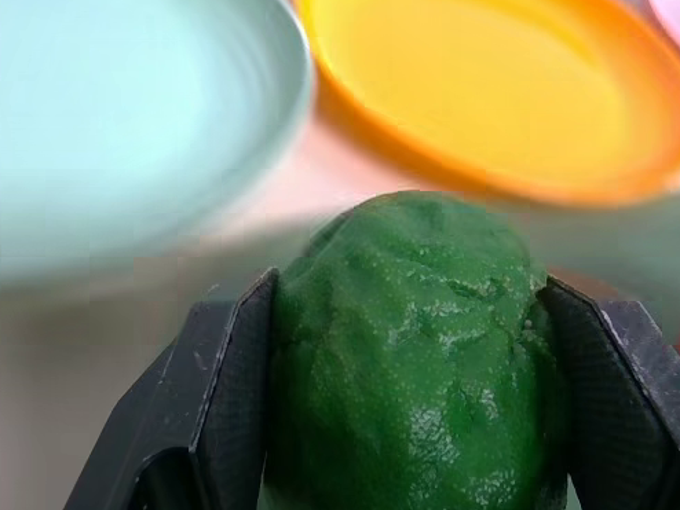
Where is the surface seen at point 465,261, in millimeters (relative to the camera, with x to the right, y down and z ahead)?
(20, 1, 85)

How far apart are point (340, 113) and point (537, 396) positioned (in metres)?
0.156

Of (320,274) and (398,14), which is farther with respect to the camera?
(398,14)

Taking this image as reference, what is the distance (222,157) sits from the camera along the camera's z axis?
0.184 meters

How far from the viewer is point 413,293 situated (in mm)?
79

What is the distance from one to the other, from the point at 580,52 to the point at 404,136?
156 millimetres

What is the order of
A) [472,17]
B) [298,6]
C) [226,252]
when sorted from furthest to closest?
1. [472,17]
2. [298,6]
3. [226,252]

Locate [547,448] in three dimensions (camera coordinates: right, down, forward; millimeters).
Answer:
(30, 28, 78)

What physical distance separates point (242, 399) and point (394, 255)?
0.101 feet

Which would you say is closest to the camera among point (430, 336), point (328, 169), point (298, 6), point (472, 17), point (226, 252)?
point (430, 336)

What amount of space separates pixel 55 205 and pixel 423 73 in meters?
0.163

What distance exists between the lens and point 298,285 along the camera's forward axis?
3.59 inches

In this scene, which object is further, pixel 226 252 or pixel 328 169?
pixel 328 169

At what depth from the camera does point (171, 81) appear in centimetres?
20.6

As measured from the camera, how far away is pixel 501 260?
0.292ft

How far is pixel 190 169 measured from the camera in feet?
0.585

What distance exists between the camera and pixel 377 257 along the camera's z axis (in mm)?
84

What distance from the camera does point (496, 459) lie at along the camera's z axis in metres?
0.071

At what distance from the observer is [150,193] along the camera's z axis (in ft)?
0.554

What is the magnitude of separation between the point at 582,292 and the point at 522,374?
1.8 centimetres

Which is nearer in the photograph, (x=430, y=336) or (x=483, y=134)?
(x=430, y=336)

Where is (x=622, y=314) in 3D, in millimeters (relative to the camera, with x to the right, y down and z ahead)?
(41, 9, 77)

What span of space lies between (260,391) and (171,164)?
116mm
